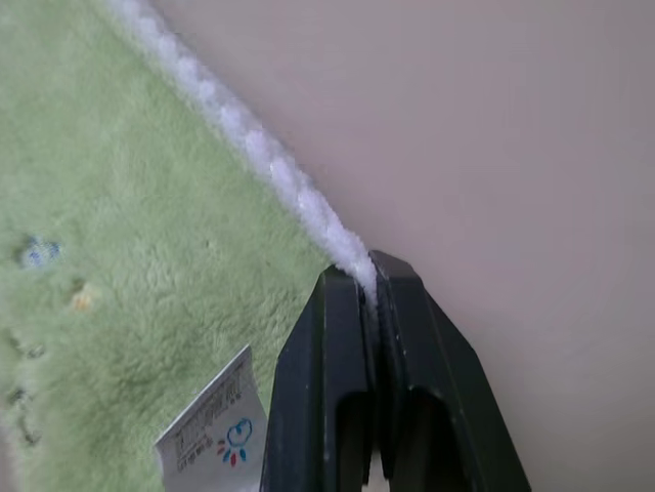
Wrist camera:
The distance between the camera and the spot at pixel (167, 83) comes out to 12.3 cm.
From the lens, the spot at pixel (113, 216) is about 11.4 cm away.
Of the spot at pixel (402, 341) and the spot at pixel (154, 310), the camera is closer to the spot at pixel (402, 341).
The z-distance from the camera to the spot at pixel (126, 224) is 11.2 cm.
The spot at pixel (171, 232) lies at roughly 11.0 cm from the camera.
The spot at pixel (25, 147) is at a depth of 12.6 cm.
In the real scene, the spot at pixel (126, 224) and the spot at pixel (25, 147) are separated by 4.8 cm, point to point.
